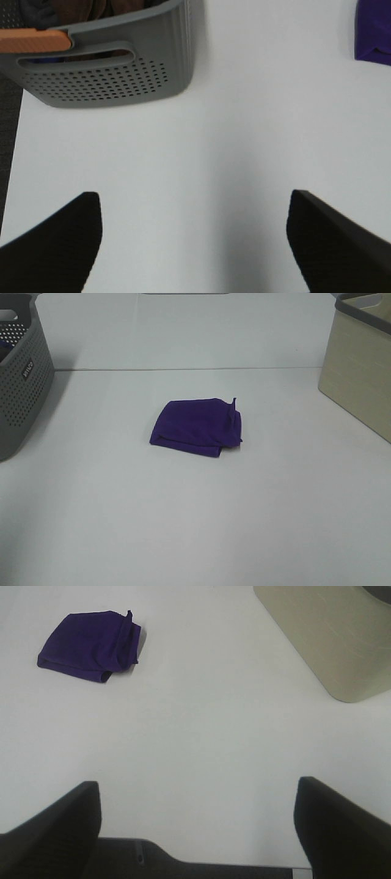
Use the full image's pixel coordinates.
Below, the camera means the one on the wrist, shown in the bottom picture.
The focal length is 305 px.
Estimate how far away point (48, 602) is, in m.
0.635
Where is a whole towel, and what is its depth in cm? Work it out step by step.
Pixel: (91, 646)
Endpoints: (42, 648), (143, 645)
Apparent size = √((143 − 42)² + (648 − 645)²) = 101 px
Actual size ≈ 18.3 cm
Distance = focal length × actual size ÷ apparent size = 305 × 18.3 ÷ 101 = 55.3 cm
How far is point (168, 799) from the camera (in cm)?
41.5
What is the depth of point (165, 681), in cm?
51.2
